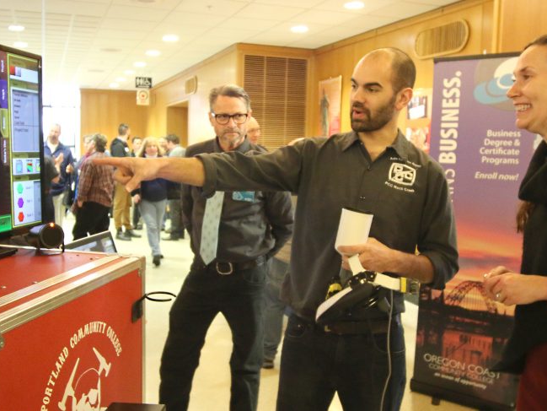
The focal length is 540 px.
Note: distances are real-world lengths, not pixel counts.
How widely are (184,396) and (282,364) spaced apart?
2.51 ft

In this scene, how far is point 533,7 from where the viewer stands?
3.08 m

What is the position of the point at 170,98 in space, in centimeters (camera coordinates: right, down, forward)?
(-249, -259, 1301)

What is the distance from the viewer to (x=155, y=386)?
3160 millimetres

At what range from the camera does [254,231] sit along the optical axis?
2.41 m

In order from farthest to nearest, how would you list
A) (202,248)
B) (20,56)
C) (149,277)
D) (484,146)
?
(149,277)
(484,146)
(202,248)
(20,56)

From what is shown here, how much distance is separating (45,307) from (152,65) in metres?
10.5

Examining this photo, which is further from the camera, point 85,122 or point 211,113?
point 85,122

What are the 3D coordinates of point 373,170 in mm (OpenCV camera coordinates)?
(312, -108, 1734)

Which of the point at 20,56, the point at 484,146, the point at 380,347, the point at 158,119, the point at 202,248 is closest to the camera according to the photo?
the point at 20,56

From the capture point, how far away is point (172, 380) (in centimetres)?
233

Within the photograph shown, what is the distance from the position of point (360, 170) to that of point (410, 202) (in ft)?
0.60

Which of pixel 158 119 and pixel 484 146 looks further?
pixel 158 119

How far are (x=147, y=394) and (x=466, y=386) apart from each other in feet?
5.96

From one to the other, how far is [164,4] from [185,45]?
8.47 feet

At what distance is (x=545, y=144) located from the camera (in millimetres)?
1579

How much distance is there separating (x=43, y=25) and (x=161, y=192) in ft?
9.59

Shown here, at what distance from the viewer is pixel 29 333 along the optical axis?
105 centimetres

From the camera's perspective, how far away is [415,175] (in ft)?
5.67

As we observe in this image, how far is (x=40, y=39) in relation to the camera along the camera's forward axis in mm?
8275

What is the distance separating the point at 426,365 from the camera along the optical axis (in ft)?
10.8

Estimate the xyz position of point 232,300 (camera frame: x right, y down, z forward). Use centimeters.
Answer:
(-18, 41, 235)

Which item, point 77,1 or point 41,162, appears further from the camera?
point 77,1
